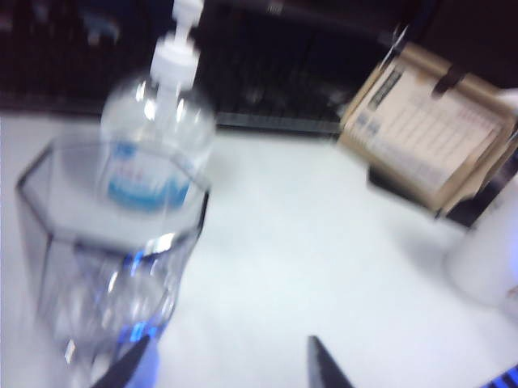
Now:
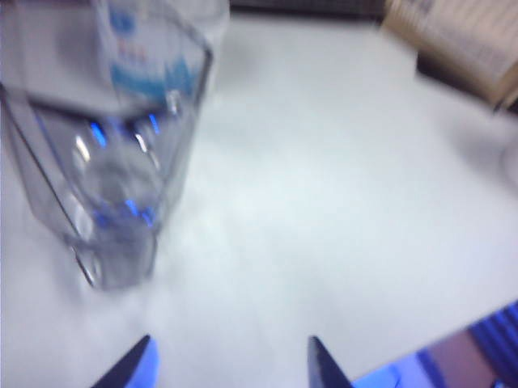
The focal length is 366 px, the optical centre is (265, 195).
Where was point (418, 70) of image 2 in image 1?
[369, 180]
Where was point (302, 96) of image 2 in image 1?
[272, 204]
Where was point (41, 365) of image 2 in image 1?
out of view
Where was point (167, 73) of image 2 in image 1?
[159, 189]
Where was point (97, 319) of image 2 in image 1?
out of view
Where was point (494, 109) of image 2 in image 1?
[436, 216]
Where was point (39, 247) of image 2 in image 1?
[33, 355]
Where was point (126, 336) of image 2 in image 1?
out of view
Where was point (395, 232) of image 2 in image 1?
[356, 333]
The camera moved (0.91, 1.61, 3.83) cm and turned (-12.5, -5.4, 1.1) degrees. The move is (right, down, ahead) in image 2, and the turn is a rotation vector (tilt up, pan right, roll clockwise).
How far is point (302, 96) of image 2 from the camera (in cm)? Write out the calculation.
Match in image 1: (272, 204)
Lens distortion: small
Corrected for the turn = (272, 204) rotated by (12.5, 5.4, -1.1) degrees = (307, 123)
Parallax in y = 123 - 96 = 27 px
Pixels from centre = 123 - 195 = -72 px
Depth = (focal length × move down - pixels from centre × move ahead) / parallax = (366 × 1.61 - (-72) × 3.83) / 27 = (589.26 - (-275.76)) / 27 = 865.02 / 27 = 32.0 cm
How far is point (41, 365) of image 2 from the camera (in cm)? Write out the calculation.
Match in image 1: out of view, so can't triangulate
Estimated depth ≈ 15.4 cm
